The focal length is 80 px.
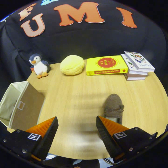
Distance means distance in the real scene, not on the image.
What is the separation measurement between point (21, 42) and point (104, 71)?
0.998 meters

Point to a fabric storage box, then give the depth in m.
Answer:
(19, 106), 0.218 m

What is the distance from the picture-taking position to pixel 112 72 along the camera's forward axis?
453 millimetres

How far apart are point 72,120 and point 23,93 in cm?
26.1

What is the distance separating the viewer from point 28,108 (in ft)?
0.879

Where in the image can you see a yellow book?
[106,65]

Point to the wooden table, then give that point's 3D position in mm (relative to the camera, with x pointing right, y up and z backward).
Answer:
(74, 98), at (-50, -88, -399)

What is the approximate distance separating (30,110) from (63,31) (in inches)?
27.41

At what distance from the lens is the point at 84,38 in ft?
1.740

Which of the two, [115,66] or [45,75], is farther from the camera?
[45,75]

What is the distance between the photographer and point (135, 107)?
30.1 cm

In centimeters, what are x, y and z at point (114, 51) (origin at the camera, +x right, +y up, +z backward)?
(28.1, 32.7, -58.9)

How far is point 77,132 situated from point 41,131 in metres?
0.255

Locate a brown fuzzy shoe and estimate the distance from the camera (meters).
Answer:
(113, 107), 0.253 meters

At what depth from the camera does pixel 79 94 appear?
411 mm

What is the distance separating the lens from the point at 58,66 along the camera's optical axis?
0.652 m

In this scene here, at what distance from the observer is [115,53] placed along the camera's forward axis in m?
0.597

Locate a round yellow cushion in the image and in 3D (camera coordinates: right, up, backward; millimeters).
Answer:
(72, 65), at (-71, 134, -456)

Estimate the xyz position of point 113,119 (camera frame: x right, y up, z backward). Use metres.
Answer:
(0.108, -0.141, -0.230)

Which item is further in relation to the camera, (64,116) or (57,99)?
(57,99)

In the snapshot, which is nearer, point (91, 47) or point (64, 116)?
point (64, 116)

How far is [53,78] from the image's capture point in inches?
21.36

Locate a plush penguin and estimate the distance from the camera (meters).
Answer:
[39, 65], 0.515 meters
